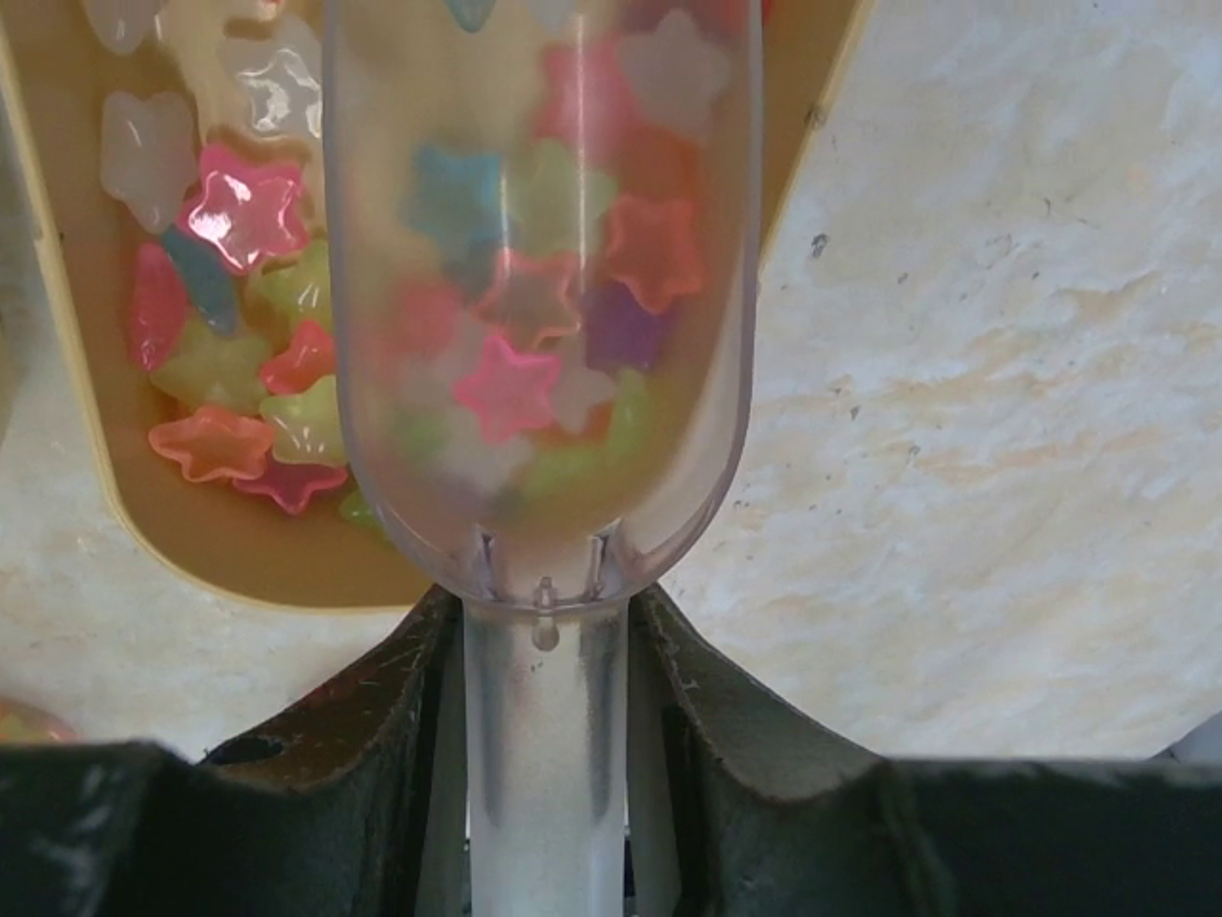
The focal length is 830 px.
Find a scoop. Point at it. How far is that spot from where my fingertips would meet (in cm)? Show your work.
Where the fingertips would meet: at (553, 578), depth ~ 14.9 cm
Scoop: at (543, 132), depth ~ 10.9 cm
Ahead = object depth - fingertip depth = 10.9 - 14.9 = -4.0 cm
Right of the fingertips ~ 0.0 cm
Down from the fingertips ~ -6.4 cm
Straight-line distance = sqrt(ahead**2 + right**2 + down**2) = sqrt((-4.0)**2 + 0.0**2 + (-6.4)**2) = 7.5 cm
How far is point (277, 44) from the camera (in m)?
0.124
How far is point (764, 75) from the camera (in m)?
0.118
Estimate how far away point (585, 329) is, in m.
0.113
